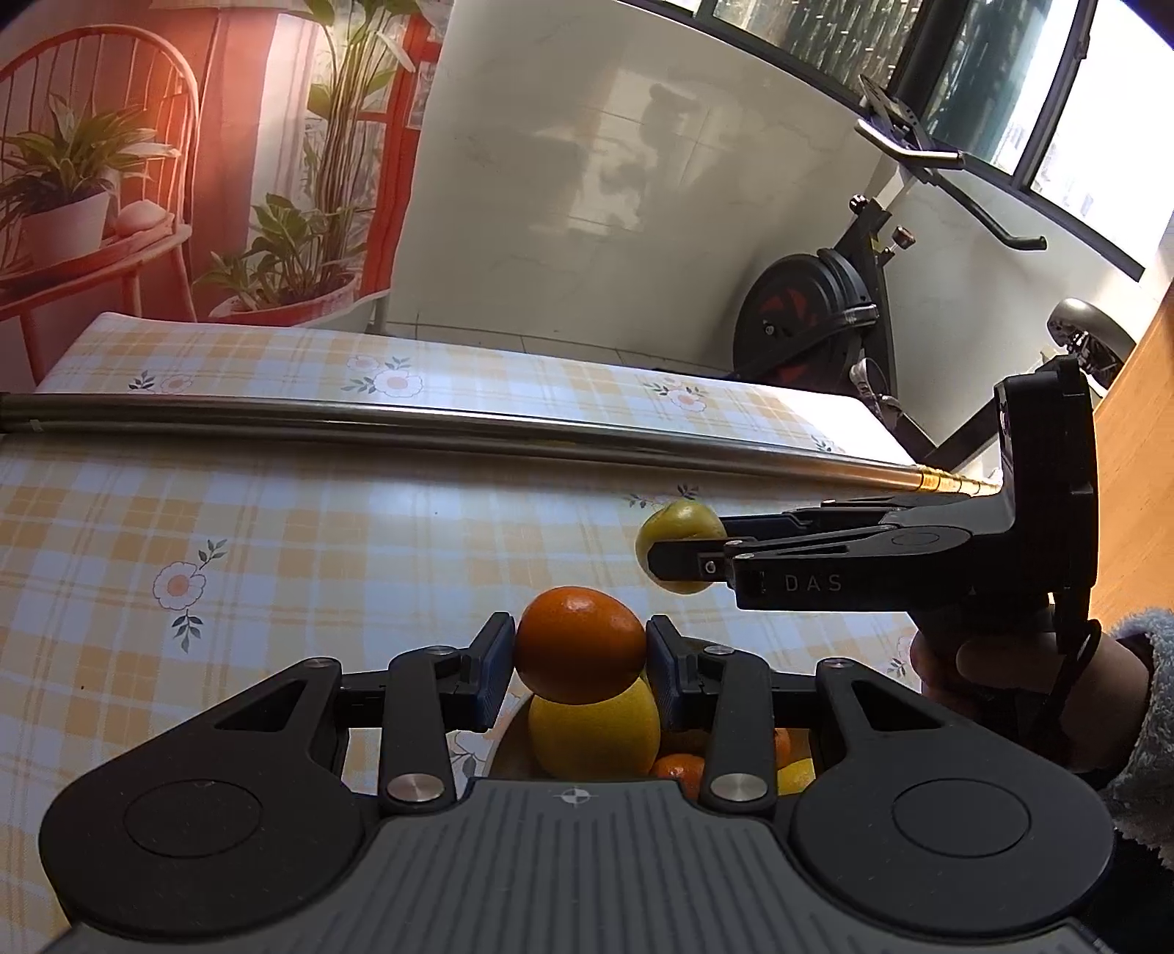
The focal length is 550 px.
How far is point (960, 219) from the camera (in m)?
1.025
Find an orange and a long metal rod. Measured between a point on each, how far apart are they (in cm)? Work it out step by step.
Orange: at (580, 643), depth: about 13.1 cm
Long metal rod: at (152, 415), depth: about 27.5 cm
Gap across the image: about 28.8 cm
Depth gap = 27.5 - 13.1 = 14.4 cm
Straight-line distance = sqrt(gap across the image^2 + depth gap^2) = sqrt(28.8^2 + 14.4^2) = 32.2 cm
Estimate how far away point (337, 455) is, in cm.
32.8
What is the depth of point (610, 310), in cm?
153.4
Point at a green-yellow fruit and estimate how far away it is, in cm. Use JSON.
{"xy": [605, 740], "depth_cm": 19.5}
